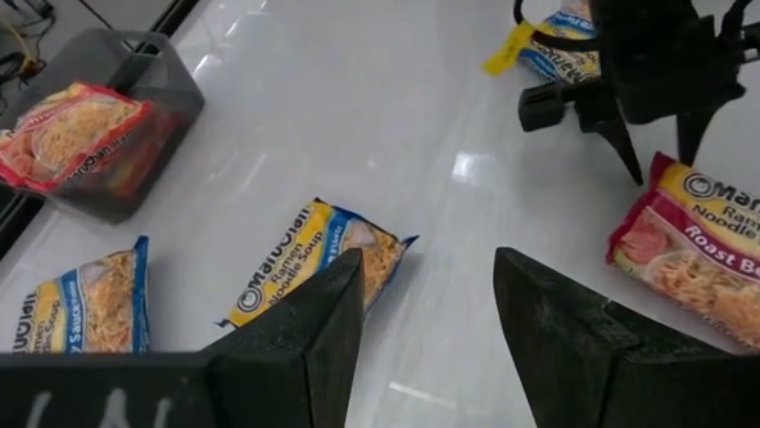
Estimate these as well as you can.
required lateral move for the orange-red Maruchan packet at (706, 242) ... right
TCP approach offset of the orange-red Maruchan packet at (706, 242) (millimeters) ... 154
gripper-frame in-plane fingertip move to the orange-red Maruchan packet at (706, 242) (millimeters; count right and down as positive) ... (198, 65)
